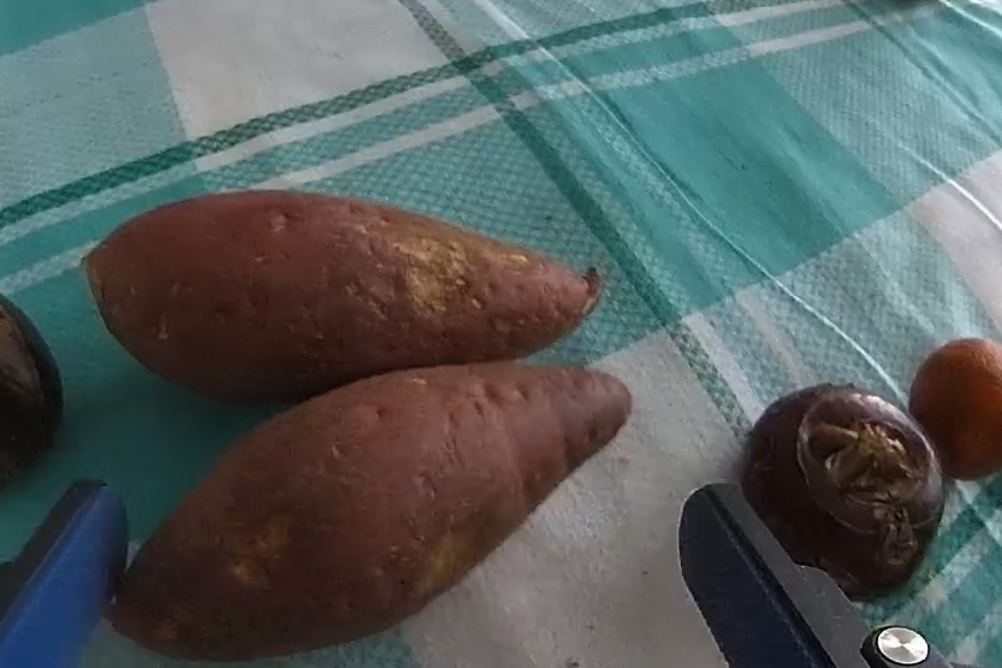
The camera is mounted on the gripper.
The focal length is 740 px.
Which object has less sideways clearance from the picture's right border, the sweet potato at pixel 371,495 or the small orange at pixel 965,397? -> the small orange
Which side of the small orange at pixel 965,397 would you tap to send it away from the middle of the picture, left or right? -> left
